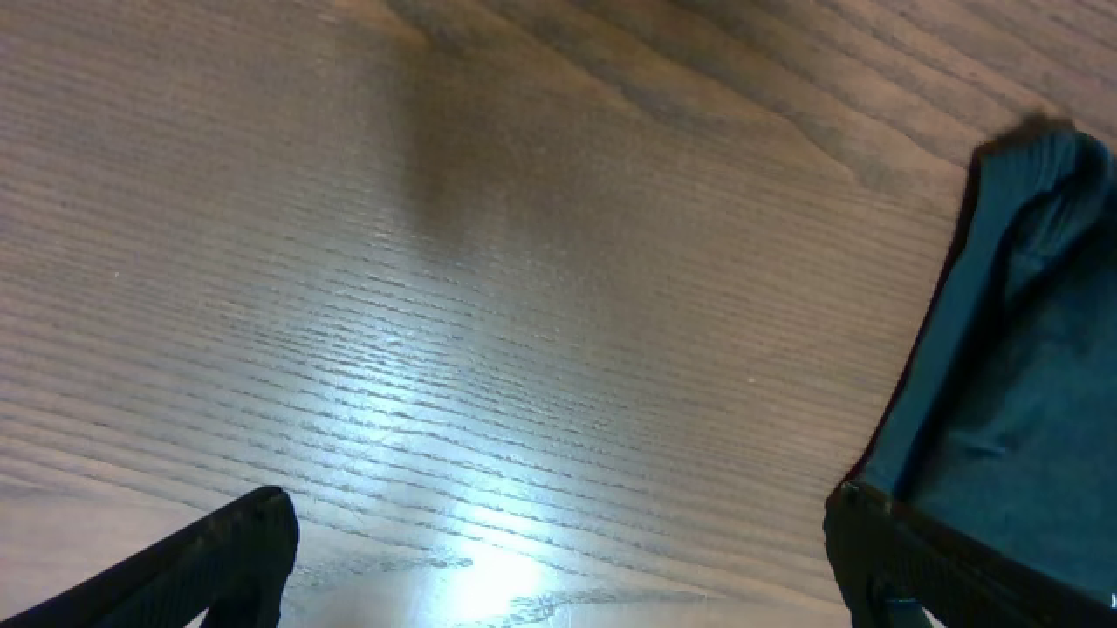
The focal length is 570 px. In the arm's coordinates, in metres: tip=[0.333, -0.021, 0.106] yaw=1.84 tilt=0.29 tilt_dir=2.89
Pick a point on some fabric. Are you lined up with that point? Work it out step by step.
Fabric: pixel (995, 454)
Spot straight below the gripper: (513, 343)
Offset right in the image ≈ 0.211 m
Offset up in the image ≈ -0.056 m
Image right, in the arm's axes = (cos(yaw), sin(yaw)) = (cos(1.84), sin(1.84)) = (-0.266, 0.964)
Image up, in the arm's axes = (-sin(yaw), cos(yaw)) = (-0.964, -0.266)
Move = offset right * image right + offset up * image up = 0.211 * (-0.266, 0.964) + (-0.056) * (-0.964, -0.266) = (-0.002, 0.218) m
Goal = tip + move = (0.333, -0.021) + (-0.002, 0.218) = (0.331, 0.197) m
Distance to move = sqrt((-0.002)^2 + 0.218^2) = 0.218 m
Lined up (within 0.02 m)? 0.218 >= 0.02, so no
